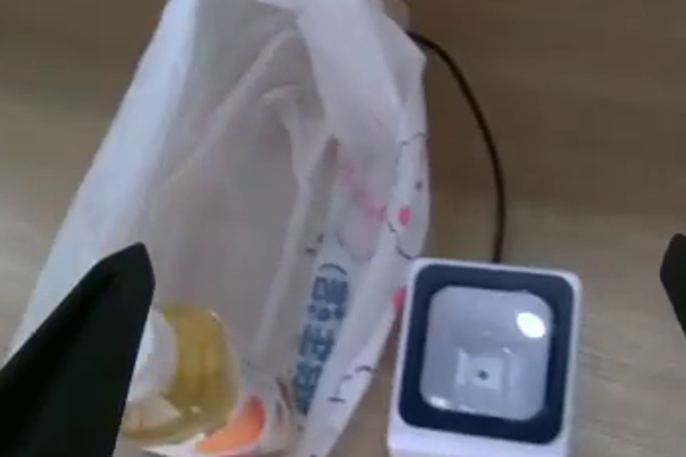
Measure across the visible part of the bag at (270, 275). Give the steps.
True size: about 18.2 cm
Endpoints: (77, 190), (389, 328)
Size in pixels = sqrt((389 - 77)^2 + (328 - 190)^2) = 341 px
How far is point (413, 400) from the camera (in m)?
0.347
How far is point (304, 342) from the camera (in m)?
0.419
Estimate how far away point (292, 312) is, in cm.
43.5
